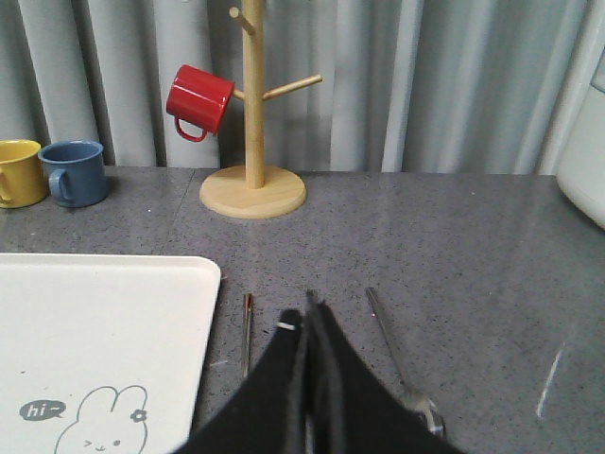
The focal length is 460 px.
Compute the up-down displacement of the metal fork from the gripper's pointing axis in the gripper's frame. Use cm. Roughly is fine.
19 centimeters down in the wrist view.
In which lateral direction, left or right, does the metal fork sit relative to the gripper?
Right, as far as I can tell.
Determine the axial distance between the fingertips and the metal fork. Use cm. Roughly is fine.
It's 20 centimeters.
